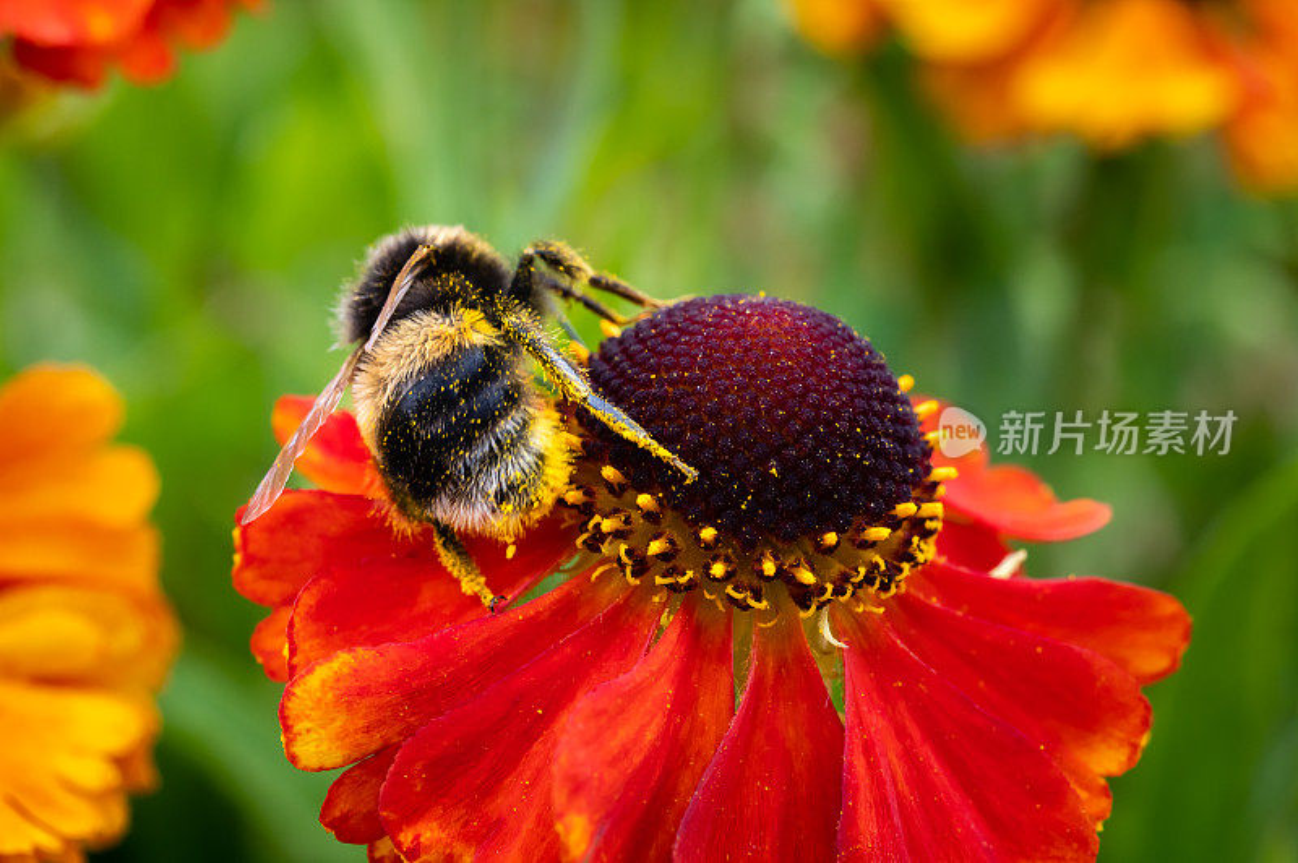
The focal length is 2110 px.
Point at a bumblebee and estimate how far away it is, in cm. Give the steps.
Location: (463, 385)
Opposite edges: (440, 557), (492, 249)
Size in pixels = sqrt((492 - 440)^2 + (557 - 249)^2) = 312 px
True size ≈ 1.4 cm
Distance = focal length * true size / size in pixels = 2110 * 1.4 / 312 = 9.5 cm
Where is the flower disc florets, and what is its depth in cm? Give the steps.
Location: (756, 458)
Opposite edges: (594, 386), (938, 516)
Size in pixels = sqrt((938 - 594)^2 + (516 - 386)^2) = 368 px
True size ≈ 1.6 cm
Distance = focal length * true size / size in pixels = 2110 * 1.6 / 368 = 9.2 cm
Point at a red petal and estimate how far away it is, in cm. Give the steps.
Location: (422, 677)
Opposite edges: (286, 738), (617, 589)
Size in pixels = sqrt((617 - 286)^2 + (738 - 589)^2) = 363 px
True size ≈ 1.5 cm
Distance = focal length * true size / size in pixels = 2110 * 1.5 / 363 = 8.7 cm
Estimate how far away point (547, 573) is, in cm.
9.8
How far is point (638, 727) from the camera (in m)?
0.09
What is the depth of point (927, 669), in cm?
9.4
